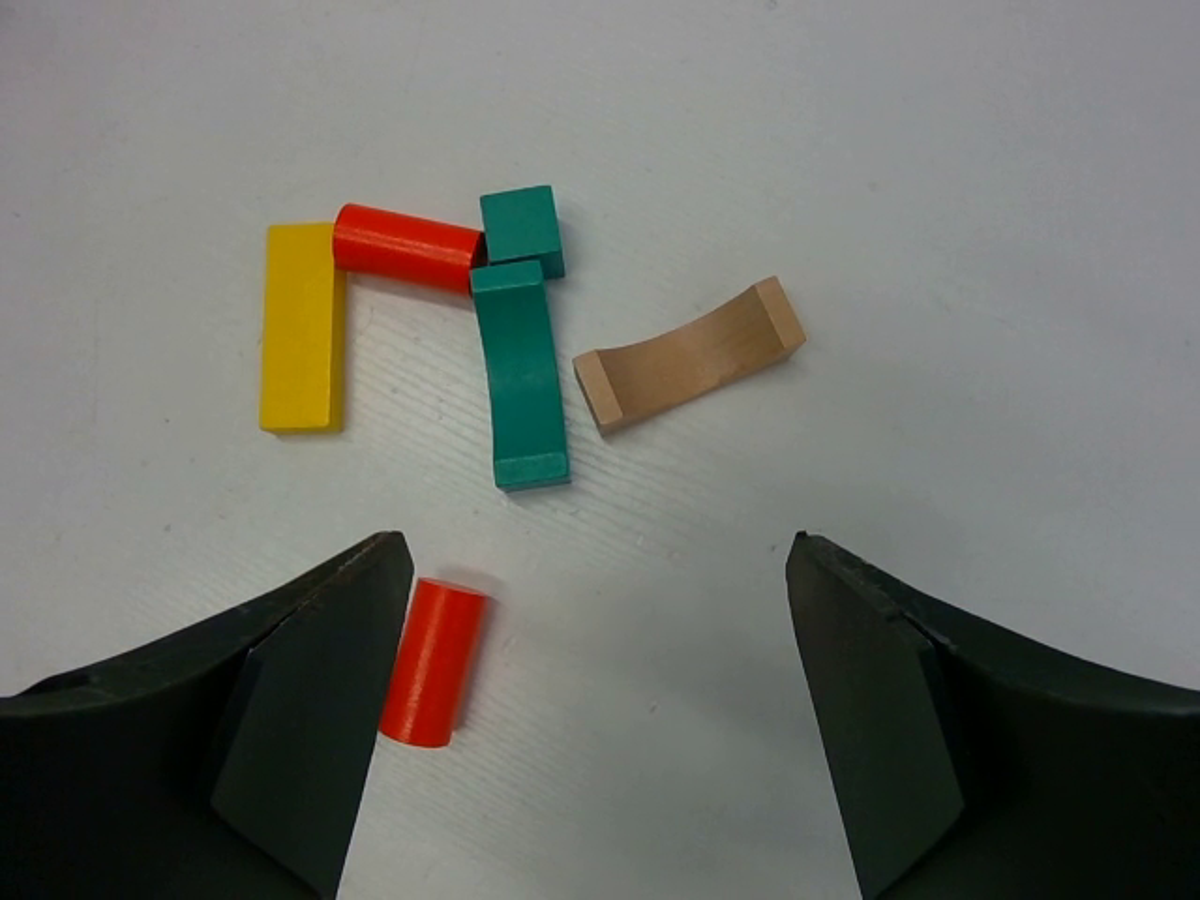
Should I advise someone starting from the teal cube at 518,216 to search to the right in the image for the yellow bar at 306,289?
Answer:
no
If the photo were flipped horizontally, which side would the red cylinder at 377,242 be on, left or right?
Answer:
right
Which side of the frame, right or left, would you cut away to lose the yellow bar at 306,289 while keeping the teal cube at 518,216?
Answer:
left
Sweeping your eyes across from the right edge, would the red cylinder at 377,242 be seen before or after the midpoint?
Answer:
after
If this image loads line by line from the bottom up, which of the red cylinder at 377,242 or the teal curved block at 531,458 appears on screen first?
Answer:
the teal curved block
